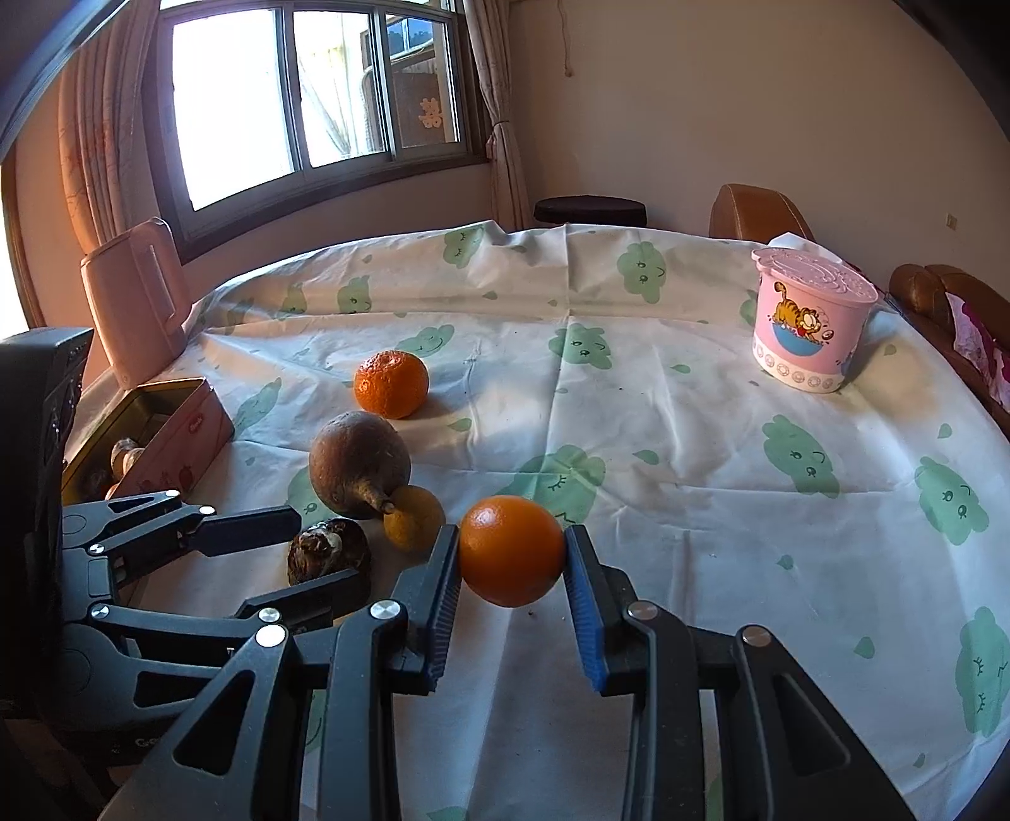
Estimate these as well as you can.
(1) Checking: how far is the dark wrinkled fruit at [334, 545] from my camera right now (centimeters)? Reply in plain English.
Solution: In this image, the depth of the dark wrinkled fruit at [334, 545] is roughly 13.8 centimeters.
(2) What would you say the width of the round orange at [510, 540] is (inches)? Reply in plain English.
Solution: The round orange at [510, 540] is approximately 1.2 inches in width.
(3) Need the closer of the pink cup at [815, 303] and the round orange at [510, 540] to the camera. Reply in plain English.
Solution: Between the pink cup at [815, 303] and the round orange at [510, 540], the lens is nearest to the round orange.
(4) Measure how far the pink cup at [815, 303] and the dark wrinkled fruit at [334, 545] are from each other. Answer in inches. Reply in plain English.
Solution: The pink cup at [815, 303] and the dark wrinkled fruit at [334, 545] sit about 11.6 inches from each other.
